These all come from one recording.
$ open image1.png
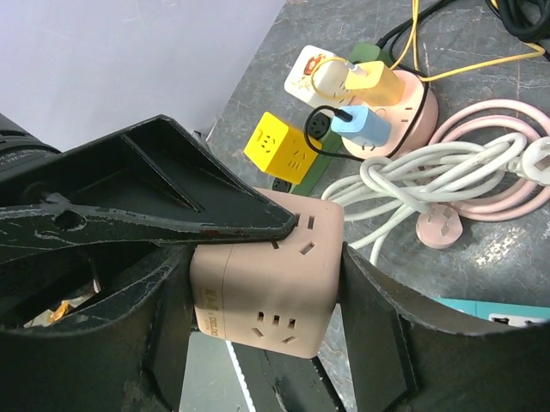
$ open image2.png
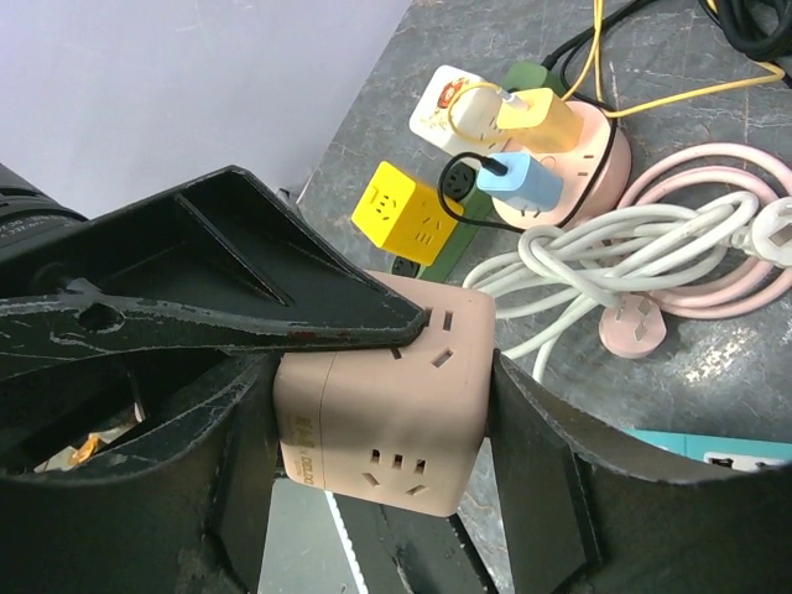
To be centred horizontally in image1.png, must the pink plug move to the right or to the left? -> Left
